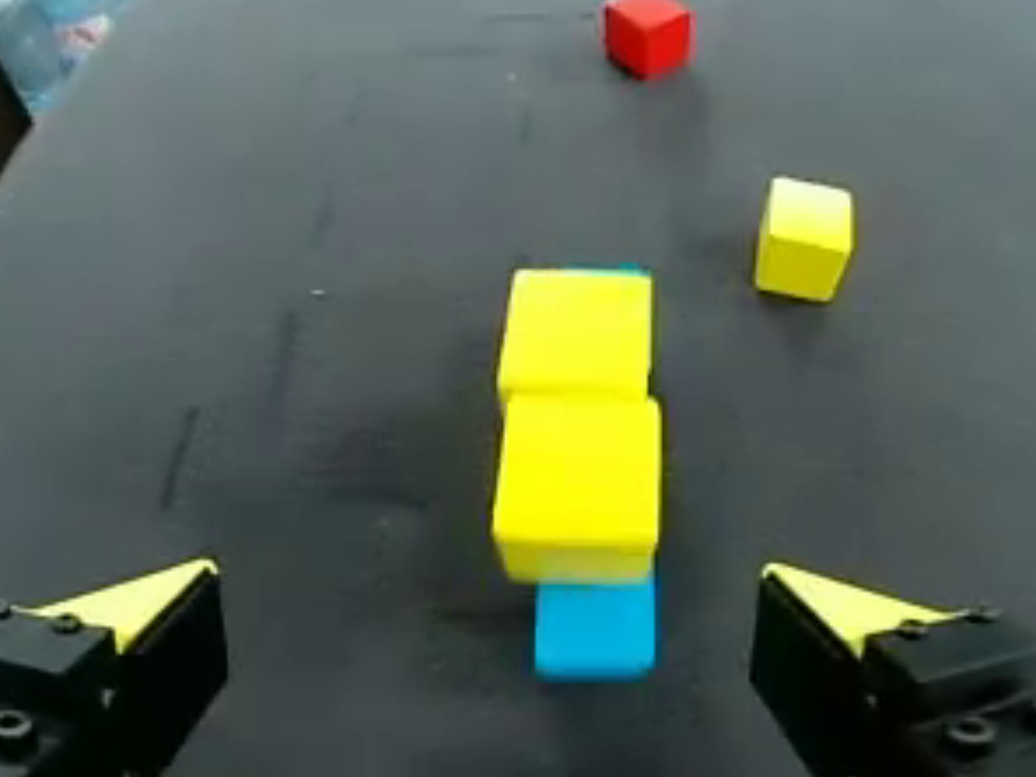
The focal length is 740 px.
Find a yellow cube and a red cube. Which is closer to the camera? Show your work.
Yellow cube: pixel (579, 456), depth ~ 13.8 cm
Red cube: pixel (649, 29), depth ~ 31.5 cm
Depths: 13.8 < 31.5
Closer to the camera: yellow cube
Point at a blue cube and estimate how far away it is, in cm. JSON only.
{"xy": [596, 624], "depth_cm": 17.2}
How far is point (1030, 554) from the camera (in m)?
0.19
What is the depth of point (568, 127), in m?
0.32
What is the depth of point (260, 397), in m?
0.26
